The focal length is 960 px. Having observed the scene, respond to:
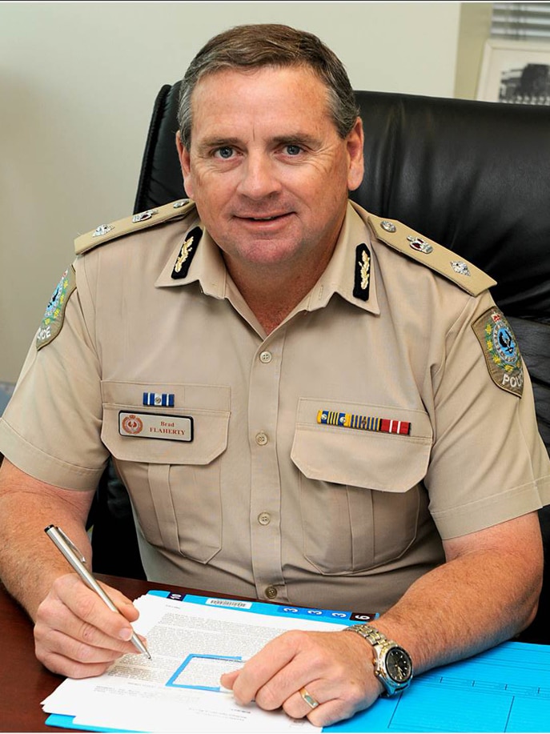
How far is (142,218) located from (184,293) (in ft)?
0.59

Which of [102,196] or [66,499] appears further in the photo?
[102,196]

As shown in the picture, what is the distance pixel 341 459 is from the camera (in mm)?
1408

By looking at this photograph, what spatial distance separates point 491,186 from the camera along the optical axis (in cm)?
160

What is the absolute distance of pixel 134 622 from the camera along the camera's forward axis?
1142mm

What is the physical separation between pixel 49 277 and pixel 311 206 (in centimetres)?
165

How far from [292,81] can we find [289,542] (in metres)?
0.67

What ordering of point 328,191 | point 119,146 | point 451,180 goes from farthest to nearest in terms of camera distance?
point 119,146 → point 451,180 → point 328,191

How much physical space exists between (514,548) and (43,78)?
1974 mm

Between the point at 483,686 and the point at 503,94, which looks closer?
the point at 483,686

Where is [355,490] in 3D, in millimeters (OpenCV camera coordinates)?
(119, 181, 1415)

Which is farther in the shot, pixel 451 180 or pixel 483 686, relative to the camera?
pixel 451 180

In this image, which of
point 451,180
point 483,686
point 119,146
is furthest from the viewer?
point 119,146

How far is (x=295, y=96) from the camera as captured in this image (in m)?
1.32

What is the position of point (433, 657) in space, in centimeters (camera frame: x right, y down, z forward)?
(18, 32, 107)

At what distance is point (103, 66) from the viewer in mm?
2619

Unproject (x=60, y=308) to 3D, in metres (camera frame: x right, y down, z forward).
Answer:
(-0.34, -0.09, 1.53)

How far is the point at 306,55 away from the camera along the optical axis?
4.41ft

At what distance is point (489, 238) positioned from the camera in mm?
1607

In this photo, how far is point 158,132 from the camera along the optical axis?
5.69 ft

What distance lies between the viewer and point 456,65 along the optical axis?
247 cm

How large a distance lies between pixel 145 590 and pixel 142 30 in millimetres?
1799

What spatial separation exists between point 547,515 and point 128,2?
1763 millimetres
